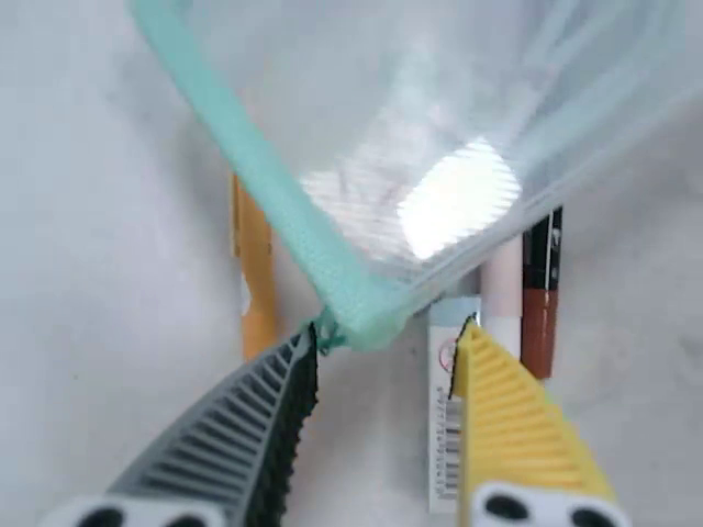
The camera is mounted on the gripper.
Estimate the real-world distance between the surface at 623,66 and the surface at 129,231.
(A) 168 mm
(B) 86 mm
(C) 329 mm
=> A
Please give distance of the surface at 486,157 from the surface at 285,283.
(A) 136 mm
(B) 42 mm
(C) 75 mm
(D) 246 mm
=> C
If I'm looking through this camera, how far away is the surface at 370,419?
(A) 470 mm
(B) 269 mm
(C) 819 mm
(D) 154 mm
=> D
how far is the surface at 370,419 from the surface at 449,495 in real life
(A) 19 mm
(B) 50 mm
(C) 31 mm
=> C
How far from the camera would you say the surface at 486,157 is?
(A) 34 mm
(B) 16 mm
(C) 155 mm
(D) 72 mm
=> C
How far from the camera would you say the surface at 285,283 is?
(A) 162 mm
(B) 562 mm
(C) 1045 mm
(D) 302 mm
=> A
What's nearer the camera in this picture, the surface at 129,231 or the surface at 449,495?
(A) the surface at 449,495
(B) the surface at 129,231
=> A
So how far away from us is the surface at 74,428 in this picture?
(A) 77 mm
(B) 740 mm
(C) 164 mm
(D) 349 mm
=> C
